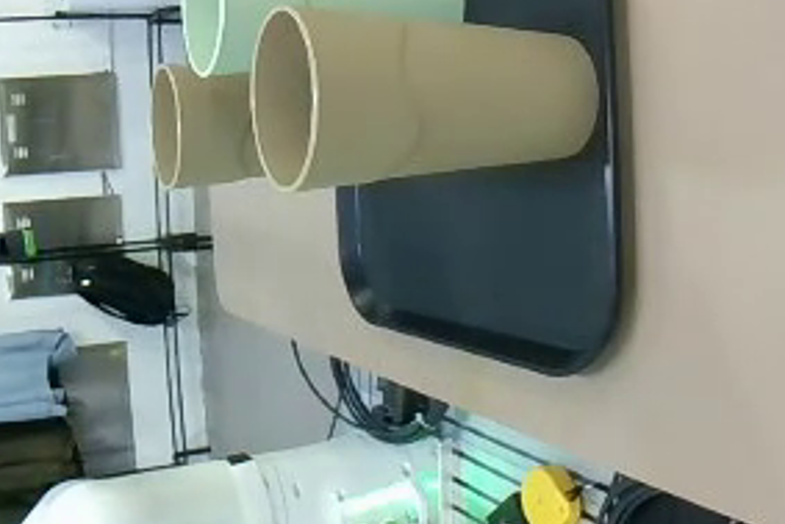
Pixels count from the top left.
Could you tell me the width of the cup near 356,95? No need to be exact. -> 70mm.
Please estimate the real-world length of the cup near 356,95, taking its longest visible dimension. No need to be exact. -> 172mm.
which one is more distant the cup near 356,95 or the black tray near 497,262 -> The black tray.
